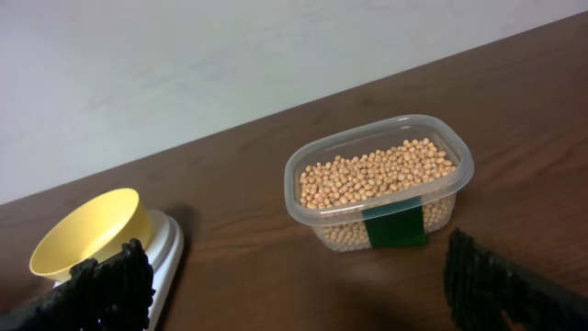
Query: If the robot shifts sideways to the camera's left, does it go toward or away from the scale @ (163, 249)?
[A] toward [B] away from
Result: [A]
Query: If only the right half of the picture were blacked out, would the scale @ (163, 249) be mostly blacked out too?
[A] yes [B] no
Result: [B]
